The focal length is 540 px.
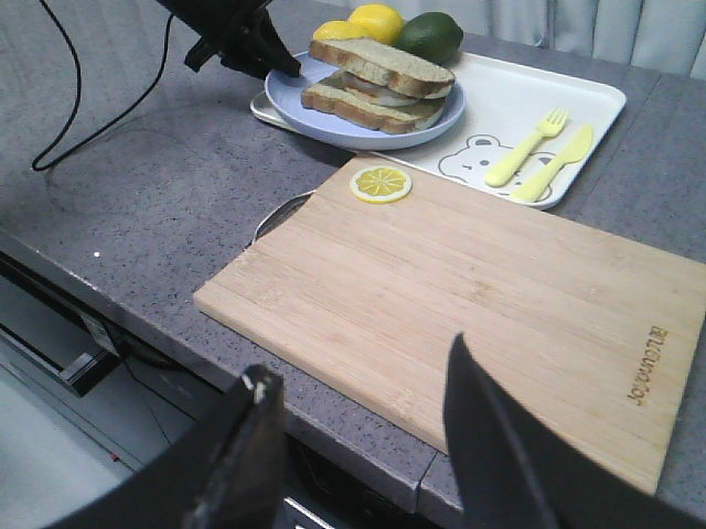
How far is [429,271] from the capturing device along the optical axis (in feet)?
1.41

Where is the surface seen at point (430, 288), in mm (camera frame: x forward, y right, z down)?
(416, 62, 28)

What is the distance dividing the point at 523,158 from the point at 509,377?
10.61 inches

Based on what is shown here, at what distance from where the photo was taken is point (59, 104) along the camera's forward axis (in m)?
0.70

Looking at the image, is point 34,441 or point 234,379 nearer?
point 234,379

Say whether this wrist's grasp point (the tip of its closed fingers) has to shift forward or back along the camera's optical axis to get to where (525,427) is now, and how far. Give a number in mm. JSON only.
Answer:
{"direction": "back", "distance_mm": 33}

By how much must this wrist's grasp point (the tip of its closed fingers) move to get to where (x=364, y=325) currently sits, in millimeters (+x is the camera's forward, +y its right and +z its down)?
(276, 8, 22)

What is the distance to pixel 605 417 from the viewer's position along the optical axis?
1.088 ft

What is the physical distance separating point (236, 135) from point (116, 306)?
0.852ft

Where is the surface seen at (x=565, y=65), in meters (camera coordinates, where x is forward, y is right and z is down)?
(0.722, 0.284, -0.246)

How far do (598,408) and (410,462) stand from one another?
0.12 m

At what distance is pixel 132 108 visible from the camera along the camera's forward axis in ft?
2.24

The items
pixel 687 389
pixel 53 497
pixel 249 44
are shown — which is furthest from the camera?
pixel 53 497

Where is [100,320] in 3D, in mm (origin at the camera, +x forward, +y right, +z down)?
(513, -233, 64)

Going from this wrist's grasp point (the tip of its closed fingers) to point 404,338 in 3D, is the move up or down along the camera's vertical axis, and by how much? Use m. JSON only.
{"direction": "down", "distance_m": 0.029}

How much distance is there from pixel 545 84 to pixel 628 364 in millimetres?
424

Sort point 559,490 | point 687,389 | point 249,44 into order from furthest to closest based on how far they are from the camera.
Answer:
point 249,44 → point 687,389 → point 559,490

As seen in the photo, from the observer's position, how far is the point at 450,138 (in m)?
0.59

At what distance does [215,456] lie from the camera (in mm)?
78

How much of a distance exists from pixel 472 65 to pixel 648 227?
34.3 cm

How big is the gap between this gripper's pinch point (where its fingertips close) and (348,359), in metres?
0.26

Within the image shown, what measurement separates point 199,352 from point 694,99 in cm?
62.1

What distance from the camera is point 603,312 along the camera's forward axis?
0.39 metres

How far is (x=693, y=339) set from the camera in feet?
1.21

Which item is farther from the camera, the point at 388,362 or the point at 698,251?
the point at 698,251

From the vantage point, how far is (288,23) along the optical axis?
2.844 ft

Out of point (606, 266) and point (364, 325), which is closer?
point (364, 325)
